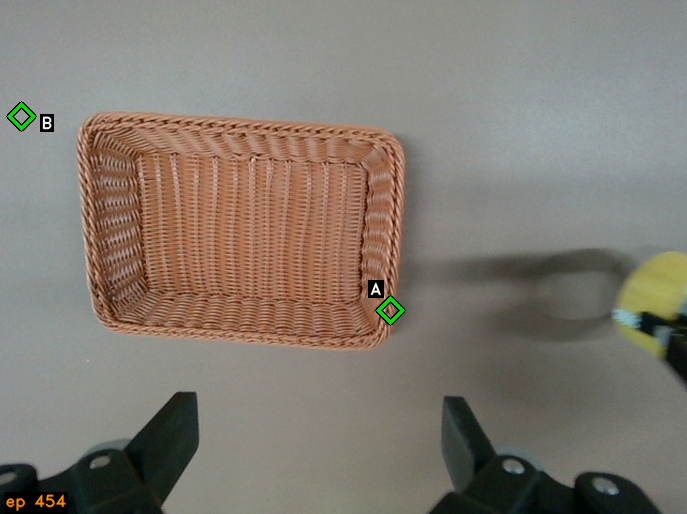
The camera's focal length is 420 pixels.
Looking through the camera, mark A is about 46.7 cm away.
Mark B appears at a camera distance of 48.6 cm.
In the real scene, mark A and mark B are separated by 48.9 cm, point to point.
